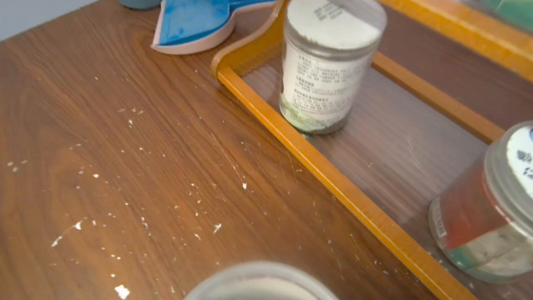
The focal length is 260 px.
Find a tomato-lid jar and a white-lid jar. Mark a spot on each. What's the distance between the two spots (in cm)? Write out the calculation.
Tomato-lid jar: pixel (520, 217), depth ≈ 16.1 cm
White-lid jar: pixel (337, 20), depth ≈ 22.6 cm
Gap in the image plane ≈ 17.4 cm
Depth gap = 22.6 - 16.1 = 6.5 cm
Straight-line distance = √(gap in the image plane² + depth gap²) = √(17.4² + 6.5²) = 18.6 cm
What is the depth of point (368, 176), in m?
0.28
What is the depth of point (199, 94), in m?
0.35
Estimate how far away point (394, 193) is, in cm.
27.2
